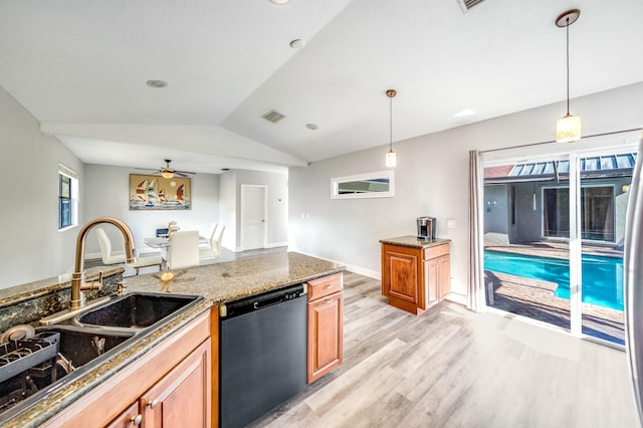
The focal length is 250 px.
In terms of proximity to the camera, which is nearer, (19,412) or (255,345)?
(19,412)

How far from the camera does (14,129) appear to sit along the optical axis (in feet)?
8.84

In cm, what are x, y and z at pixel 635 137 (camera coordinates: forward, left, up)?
(226, -281, 69)

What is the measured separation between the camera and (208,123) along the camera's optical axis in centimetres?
443

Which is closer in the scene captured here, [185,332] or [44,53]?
[185,332]

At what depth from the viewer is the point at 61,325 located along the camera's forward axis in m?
1.04

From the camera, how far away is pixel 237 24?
1.93m

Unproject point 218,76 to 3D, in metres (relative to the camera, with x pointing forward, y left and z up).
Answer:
(2.72, 1.11, 1.48)

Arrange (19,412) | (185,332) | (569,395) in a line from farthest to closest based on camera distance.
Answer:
(569,395)
(185,332)
(19,412)

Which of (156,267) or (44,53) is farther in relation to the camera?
(156,267)

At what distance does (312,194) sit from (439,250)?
11.1ft

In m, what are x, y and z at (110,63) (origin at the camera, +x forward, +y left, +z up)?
(2.20, 1.85, 1.31)

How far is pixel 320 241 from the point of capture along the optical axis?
19.1 feet

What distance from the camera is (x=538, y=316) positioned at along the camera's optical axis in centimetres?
300

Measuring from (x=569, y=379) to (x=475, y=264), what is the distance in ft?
4.46

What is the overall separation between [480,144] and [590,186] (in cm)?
116

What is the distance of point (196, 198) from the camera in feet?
26.0

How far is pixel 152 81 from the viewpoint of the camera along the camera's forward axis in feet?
8.70

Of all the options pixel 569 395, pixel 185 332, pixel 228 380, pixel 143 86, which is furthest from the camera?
pixel 143 86

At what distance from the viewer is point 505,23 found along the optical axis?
74.7 inches

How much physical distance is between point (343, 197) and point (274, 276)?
372cm

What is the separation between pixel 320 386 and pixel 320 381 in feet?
0.18

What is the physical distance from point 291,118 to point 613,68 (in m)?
3.45
